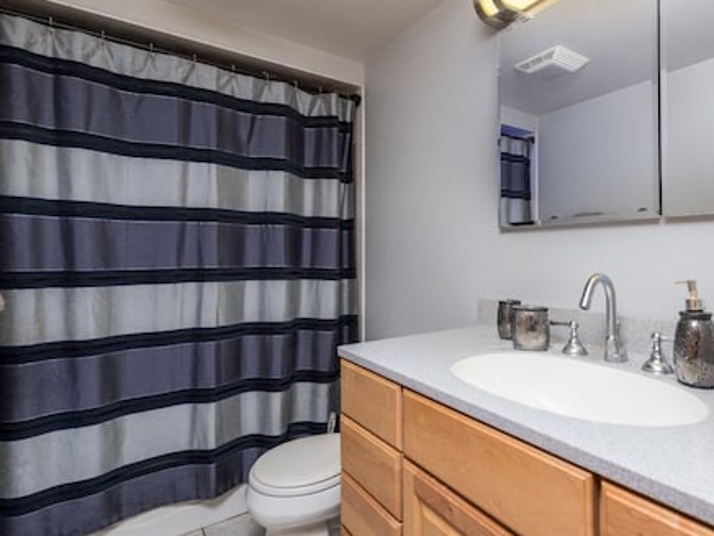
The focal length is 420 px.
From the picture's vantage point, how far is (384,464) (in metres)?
0.99

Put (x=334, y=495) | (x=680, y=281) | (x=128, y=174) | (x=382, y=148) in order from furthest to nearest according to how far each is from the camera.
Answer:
1. (x=382, y=148)
2. (x=128, y=174)
3. (x=334, y=495)
4. (x=680, y=281)

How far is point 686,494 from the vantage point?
432 millimetres

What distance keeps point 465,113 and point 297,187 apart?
0.88 metres

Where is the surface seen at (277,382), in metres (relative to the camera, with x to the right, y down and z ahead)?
(-0.34, 0.51, 1.96)

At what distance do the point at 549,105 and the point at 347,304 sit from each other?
1.31 m

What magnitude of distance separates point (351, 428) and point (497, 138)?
1.02 meters

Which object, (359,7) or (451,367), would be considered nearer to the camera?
(451,367)

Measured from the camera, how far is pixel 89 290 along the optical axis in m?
1.65

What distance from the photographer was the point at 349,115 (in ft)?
7.05

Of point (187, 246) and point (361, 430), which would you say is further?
point (187, 246)

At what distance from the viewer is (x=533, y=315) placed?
3.54 feet

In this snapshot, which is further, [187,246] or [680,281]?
[187,246]

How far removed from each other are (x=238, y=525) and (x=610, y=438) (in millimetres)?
1777

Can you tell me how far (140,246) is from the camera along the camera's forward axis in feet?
5.67

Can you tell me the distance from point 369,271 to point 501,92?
3.67 feet

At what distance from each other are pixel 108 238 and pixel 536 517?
1.66m

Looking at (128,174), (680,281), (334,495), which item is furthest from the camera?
(128,174)

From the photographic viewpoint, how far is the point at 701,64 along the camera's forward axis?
2.78 feet

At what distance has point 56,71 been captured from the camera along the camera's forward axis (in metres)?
1.60

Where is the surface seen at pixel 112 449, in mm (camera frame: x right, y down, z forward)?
(-880, 664, 1691)

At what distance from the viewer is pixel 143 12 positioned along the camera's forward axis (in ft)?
5.62

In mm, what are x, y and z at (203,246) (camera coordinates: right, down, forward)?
(-616, -92, 1828)
